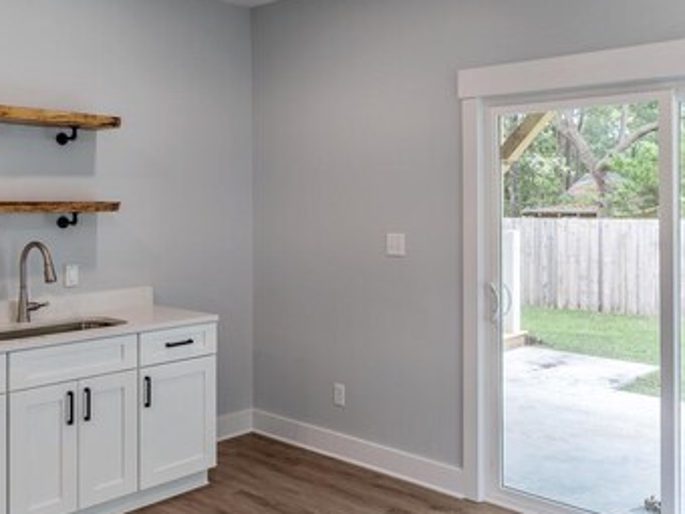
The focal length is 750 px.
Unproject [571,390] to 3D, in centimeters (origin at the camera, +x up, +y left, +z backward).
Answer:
(-61, -105, -343)

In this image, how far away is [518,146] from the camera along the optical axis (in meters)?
3.51

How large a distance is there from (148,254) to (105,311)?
410 mm

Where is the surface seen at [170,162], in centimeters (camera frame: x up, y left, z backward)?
(55, 99, -433)

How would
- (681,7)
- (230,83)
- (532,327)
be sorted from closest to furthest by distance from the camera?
1. (681,7)
2. (532,327)
3. (230,83)

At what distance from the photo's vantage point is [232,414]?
185 inches

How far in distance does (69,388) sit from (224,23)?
7.88 feet

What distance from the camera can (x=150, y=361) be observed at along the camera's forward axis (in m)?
3.56

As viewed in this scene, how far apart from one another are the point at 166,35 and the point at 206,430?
2202 millimetres

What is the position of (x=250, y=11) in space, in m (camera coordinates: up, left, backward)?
(1.54, 0.57, -4.67)

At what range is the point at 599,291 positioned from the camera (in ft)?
10.8

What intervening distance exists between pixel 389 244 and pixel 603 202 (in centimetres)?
117

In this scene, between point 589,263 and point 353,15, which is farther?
point 353,15

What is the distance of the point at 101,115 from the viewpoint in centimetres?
388

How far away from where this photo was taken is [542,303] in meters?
3.48

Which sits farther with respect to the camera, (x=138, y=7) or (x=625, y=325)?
(x=138, y=7)

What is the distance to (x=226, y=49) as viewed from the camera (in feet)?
15.0

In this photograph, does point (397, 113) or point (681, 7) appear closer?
point (681, 7)

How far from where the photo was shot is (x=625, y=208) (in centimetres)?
318

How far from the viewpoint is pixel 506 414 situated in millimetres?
3628

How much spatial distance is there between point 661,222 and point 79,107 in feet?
9.45

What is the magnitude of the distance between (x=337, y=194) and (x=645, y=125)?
1742 millimetres

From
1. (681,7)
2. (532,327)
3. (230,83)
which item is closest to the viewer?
(681,7)
